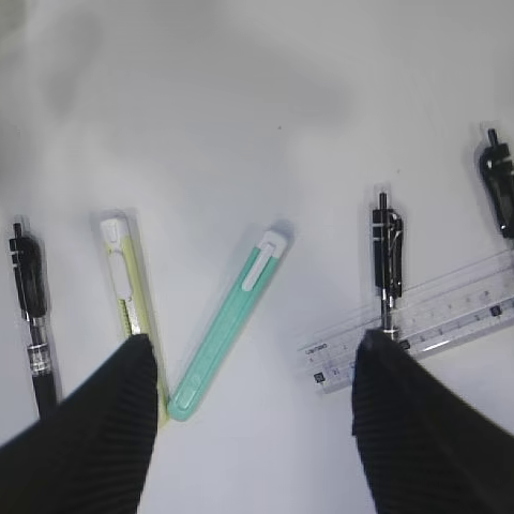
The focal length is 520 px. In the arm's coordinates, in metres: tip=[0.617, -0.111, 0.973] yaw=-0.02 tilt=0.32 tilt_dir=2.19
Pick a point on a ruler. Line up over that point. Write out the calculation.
Ruler: at (475, 300)
Spot straight below the gripper: (307, 226)
Offset right in the image ≈ 0.090 m
Offset up in the image ≈ -0.034 m
Image right, in the arm's axes = (cos(yaw), sin(yaw)) = (cos(-0.02), sin(-0.02)) = (1.000, -0.020)
Image up, in the arm's axes = (-sin(yaw), cos(yaw)) = (0.020, 1.000)
Move = offset right × image right + offset up × image up = 0.090 × (1.000, -0.020) + (-0.034) × (0.020, 1.000) = (0.089, -0.036) m
Target = tip + move = (0.617, -0.111) + (0.089, -0.036) = (0.706, -0.147) m
Distance to move = √(0.089² + (-0.036)²) = 0.096 m
Lined up before moving (within 0.02 m)? 0.096 ≥ 0.02, so no
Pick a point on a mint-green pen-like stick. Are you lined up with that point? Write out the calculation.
Mint-green pen-like stick: at (257, 272)
Spot straight below the gripper: (307, 226)
Offset right in the image ≈ -0.027 m
Offset up in the image ≈ -0.024 m
Image right, in the arm's axes = (cos(yaw), sin(yaw)) = (cos(-0.02), sin(-0.02)) = (1.000, -0.020)
Image up, in the arm's axes = (-sin(yaw), cos(yaw)) = (0.020, 1.000)
Move = offset right × image right + offset up × image up = -0.027 × (1.000, -0.020) + (-0.024) × (0.020, 1.000) = (-0.027, -0.023) m
Target = tip + move = (0.617, -0.111) + (-0.027, -0.023) = (0.590, -0.134) m
Distance to move = √((-0.027)² + (-0.023)²) = 0.035 m
Lined up (within 0.02 m)? 0.035 ≥ 0.02, so no
